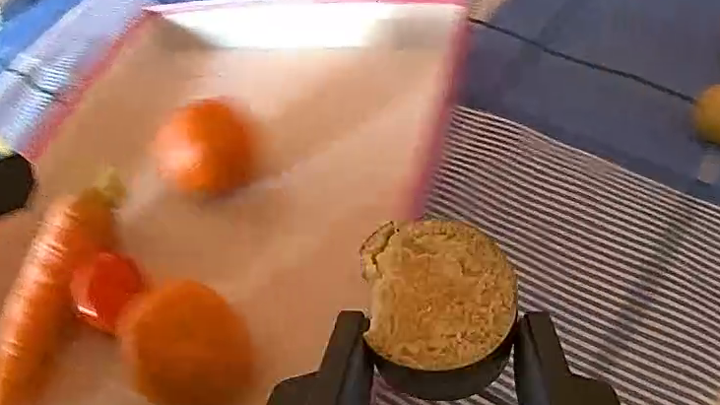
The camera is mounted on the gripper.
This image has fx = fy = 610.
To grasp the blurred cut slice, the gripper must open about 0.03 m.
